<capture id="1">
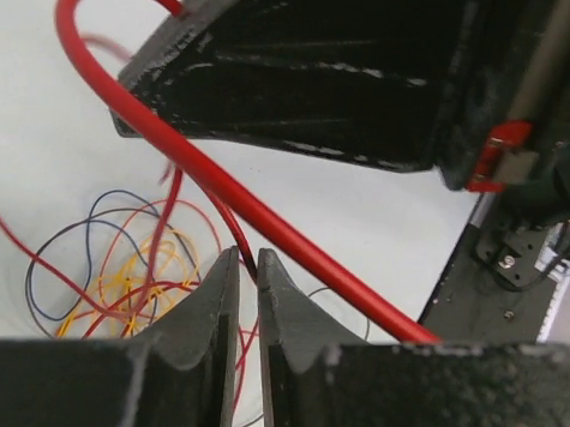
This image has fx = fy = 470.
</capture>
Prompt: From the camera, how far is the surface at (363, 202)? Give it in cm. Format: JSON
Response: {"estimate_cm": 48.3}

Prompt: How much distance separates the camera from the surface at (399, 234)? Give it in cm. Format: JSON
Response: {"estimate_cm": 48.7}

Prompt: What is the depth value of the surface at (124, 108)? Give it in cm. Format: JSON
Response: {"estimate_cm": 8.4}

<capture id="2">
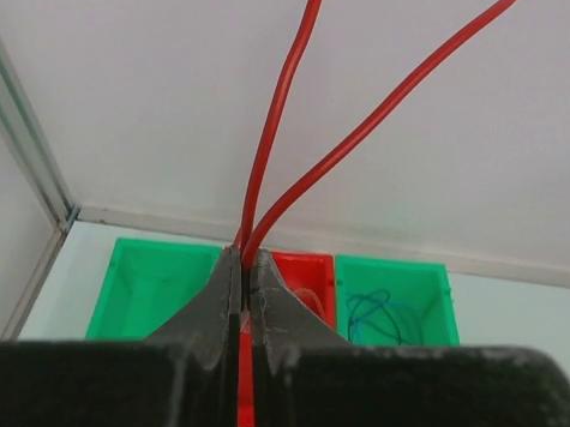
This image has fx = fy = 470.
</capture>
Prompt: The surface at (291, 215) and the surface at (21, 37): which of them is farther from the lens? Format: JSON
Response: {"estimate": "surface at (291, 215)"}

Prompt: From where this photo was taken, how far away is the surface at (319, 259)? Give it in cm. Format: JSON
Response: {"estimate_cm": 51.2}

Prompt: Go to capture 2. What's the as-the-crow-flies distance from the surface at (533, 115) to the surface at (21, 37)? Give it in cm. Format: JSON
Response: {"estimate_cm": 48.8}

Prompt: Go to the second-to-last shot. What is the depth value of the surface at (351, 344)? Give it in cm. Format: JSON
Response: {"estimate_cm": 3.5}

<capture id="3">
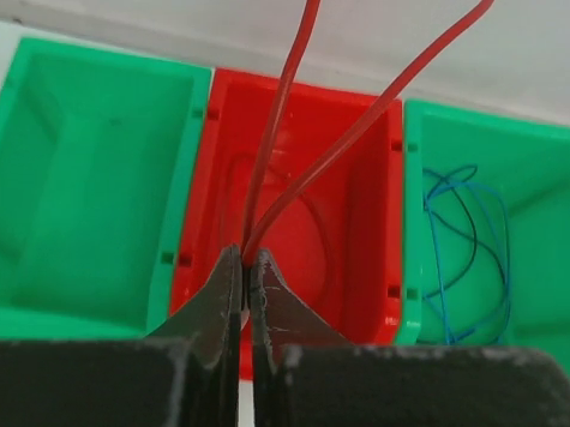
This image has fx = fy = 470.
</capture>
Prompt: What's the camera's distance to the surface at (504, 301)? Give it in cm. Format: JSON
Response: {"estimate_cm": 34.5}

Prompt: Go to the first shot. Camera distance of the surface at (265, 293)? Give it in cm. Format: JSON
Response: {"estimate_cm": 10.8}

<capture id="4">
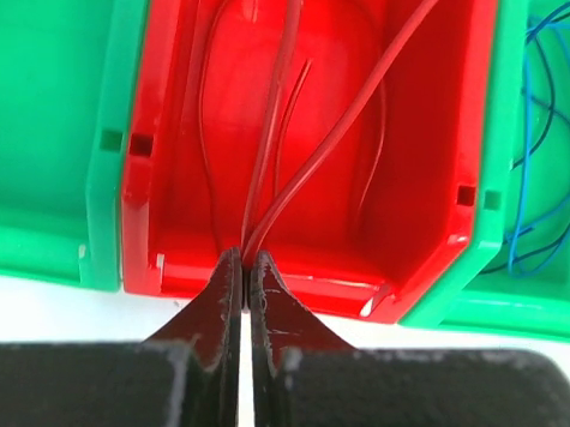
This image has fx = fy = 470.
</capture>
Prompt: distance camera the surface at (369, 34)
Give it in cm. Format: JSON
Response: {"estimate_cm": 23.9}

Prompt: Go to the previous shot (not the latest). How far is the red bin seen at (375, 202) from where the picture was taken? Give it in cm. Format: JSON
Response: {"estimate_cm": 29.2}

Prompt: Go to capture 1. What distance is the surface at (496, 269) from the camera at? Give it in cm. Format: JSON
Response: {"estimate_cm": 49.9}

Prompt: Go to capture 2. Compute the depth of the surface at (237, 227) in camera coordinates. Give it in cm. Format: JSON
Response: {"estimate_cm": 63.9}

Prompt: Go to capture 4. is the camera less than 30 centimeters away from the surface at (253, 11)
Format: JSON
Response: {"estimate": true}

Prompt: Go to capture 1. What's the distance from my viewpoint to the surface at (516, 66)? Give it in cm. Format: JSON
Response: {"estimate_cm": 8.7}

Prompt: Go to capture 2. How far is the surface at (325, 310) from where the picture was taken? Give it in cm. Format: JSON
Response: {"estimate_cm": 47.9}

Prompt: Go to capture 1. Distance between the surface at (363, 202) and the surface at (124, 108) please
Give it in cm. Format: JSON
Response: {"estimate_cm": 41.4}

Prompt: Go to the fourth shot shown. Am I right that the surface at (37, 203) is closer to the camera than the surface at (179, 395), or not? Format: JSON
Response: {"estimate": false}

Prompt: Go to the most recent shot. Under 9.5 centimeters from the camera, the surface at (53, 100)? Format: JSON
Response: {"estimate": false}

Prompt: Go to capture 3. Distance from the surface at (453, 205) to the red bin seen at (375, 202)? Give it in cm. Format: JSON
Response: {"estimate_cm": 10.0}

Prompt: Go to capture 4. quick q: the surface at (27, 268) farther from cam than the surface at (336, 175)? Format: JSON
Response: {"estimate": false}

